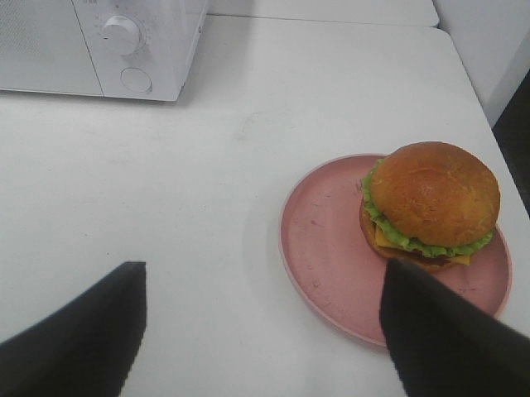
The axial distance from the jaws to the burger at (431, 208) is 19.7 cm.
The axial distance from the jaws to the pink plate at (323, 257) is 23.6 cm.
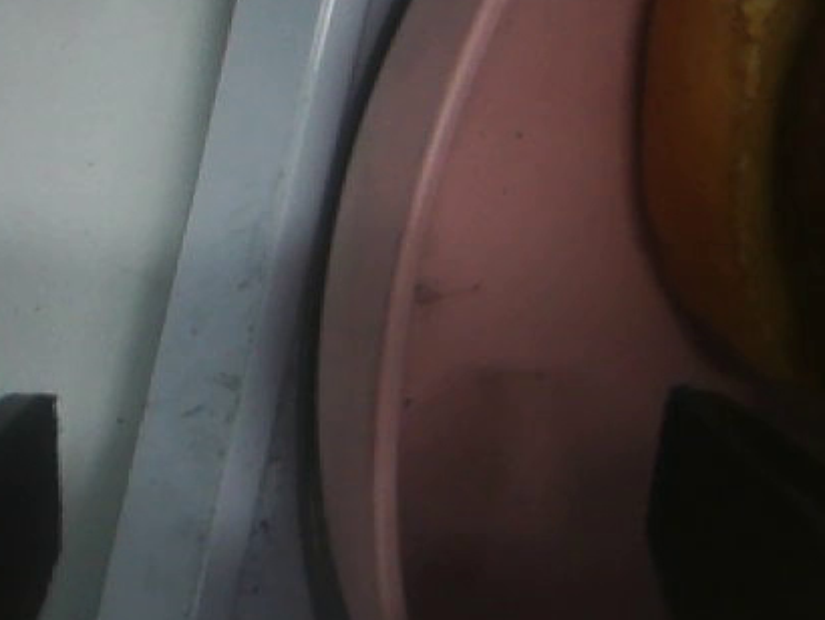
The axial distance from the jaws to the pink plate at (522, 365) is 5.9 cm.
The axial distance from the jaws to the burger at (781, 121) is 6.3 cm.
